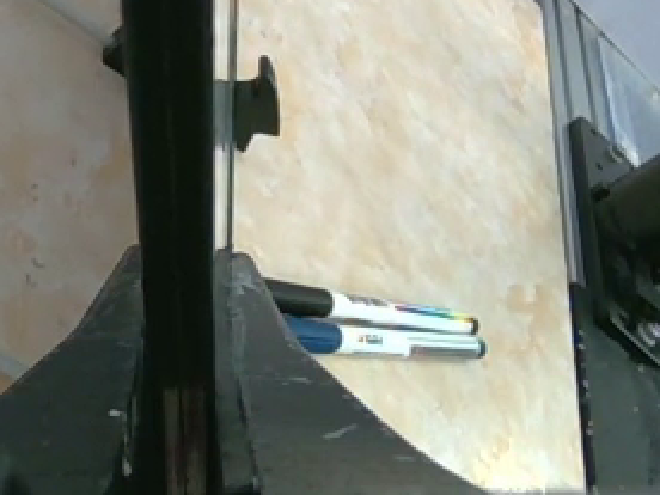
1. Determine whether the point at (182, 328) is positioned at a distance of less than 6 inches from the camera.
yes
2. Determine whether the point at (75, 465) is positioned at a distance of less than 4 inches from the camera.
yes
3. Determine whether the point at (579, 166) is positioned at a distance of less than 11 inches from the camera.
no
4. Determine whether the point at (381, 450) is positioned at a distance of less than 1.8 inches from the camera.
no
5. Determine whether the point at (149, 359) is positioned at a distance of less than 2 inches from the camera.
no
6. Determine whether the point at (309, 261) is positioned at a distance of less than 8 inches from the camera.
no
